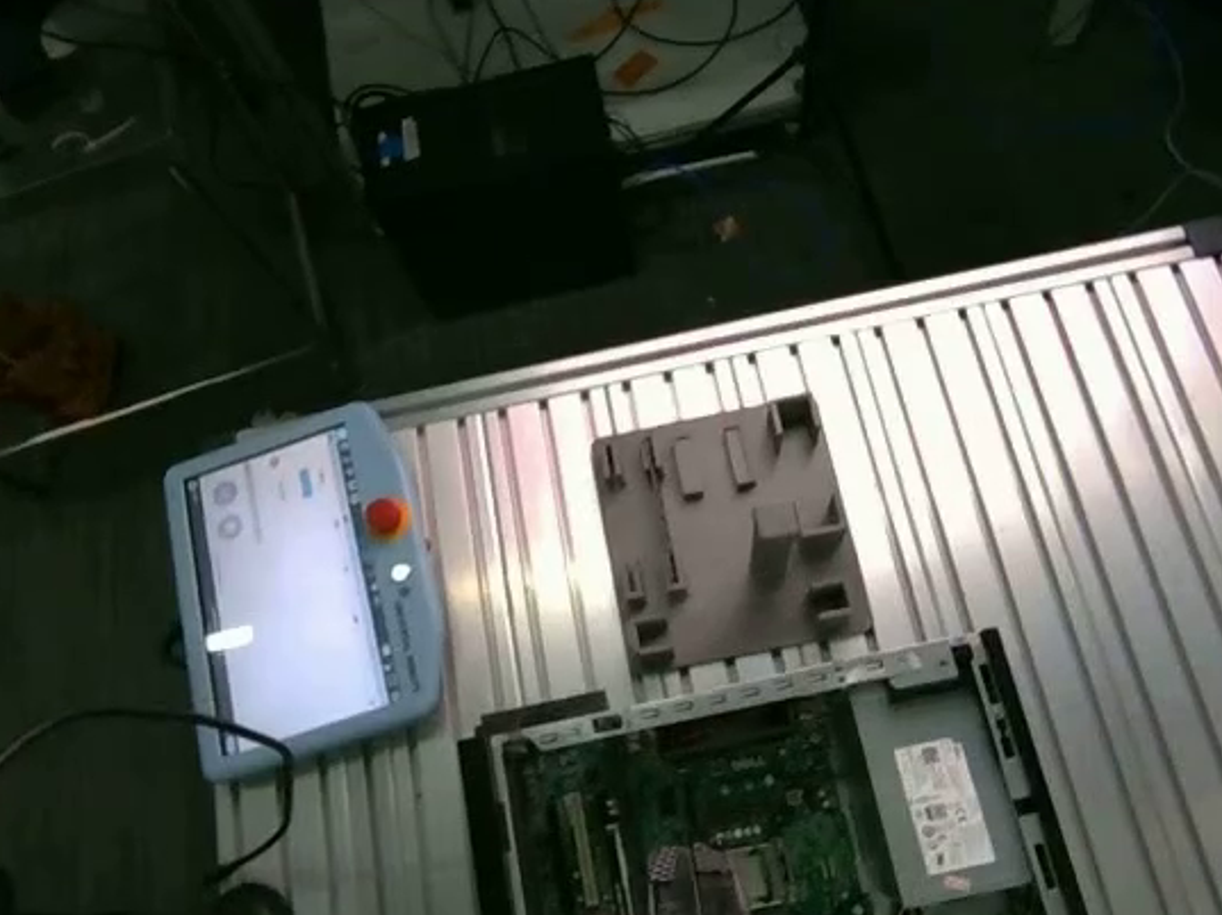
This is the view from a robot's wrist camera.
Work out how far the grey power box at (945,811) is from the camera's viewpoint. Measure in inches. 22.2in
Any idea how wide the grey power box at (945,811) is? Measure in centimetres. 8.0cm
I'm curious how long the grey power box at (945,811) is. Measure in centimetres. 12.5cm
